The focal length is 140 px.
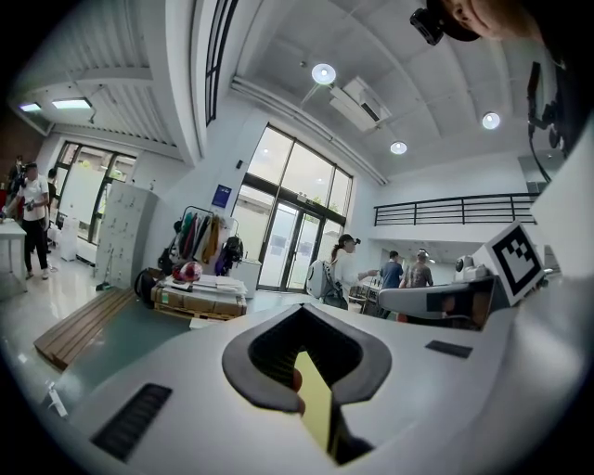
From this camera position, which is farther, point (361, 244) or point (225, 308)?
point (361, 244)

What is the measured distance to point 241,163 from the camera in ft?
9.17

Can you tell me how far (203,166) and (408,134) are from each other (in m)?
5.93

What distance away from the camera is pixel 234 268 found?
251.8 cm

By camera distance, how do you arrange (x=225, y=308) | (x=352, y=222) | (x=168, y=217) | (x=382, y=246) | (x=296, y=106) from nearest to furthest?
(x=225, y=308), (x=168, y=217), (x=296, y=106), (x=352, y=222), (x=382, y=246)

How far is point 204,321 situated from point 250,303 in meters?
1.09

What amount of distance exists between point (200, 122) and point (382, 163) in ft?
20.21

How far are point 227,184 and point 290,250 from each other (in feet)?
7.42

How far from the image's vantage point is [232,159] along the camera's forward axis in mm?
2736

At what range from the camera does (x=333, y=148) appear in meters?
4.12

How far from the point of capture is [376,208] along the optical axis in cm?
520.3

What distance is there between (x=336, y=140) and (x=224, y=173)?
337.1cm

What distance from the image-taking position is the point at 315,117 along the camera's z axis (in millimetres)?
3369

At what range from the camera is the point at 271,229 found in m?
3.52

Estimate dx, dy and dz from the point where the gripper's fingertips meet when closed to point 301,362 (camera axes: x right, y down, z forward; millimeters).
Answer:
(5, 532, 414)

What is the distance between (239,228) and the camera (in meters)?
3.12

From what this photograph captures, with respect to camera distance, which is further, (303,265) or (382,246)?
(382,246)

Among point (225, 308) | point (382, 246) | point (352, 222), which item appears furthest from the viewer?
point (382, 246)

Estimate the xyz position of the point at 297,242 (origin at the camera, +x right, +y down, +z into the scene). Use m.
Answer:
(-0.026, 0.169, 3.879)

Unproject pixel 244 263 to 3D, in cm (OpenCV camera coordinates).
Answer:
(-106.4, 54.4, 265.3)

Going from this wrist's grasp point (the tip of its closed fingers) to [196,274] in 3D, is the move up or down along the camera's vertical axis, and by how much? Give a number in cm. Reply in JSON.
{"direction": "down", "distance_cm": 46.1}

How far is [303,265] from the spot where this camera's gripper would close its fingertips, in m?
3.95

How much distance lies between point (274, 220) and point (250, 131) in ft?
7.74

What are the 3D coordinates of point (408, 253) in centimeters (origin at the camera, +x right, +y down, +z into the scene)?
(501.5, 78.4, 541.4)

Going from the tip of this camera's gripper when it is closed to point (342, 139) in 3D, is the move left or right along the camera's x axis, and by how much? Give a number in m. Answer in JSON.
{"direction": "right", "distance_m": 1.300}

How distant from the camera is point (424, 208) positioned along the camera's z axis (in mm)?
3613

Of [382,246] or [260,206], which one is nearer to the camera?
[260,206]
